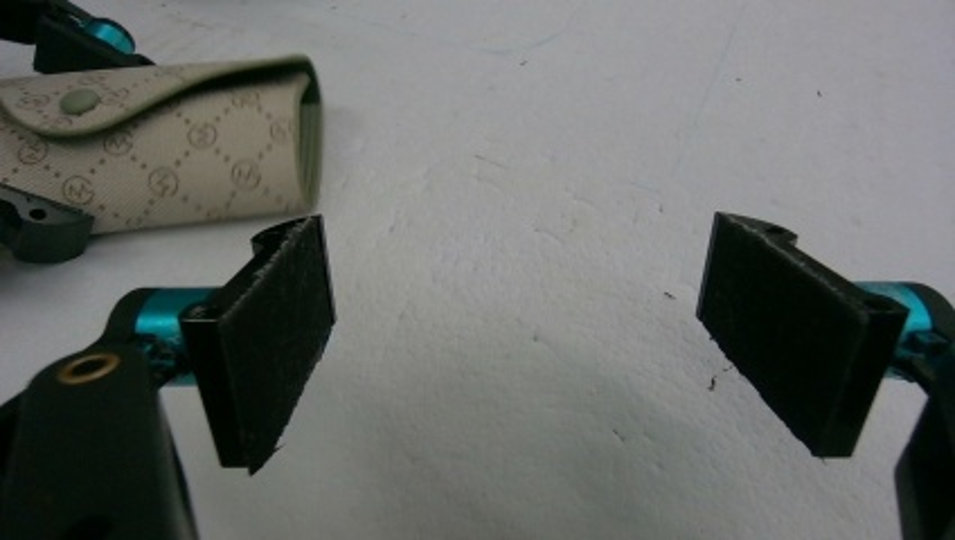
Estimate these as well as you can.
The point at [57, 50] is 3.0 centimeters above the table.
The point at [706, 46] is 0.0 centimeters above the table.
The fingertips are 2.1 centimeters off the table.
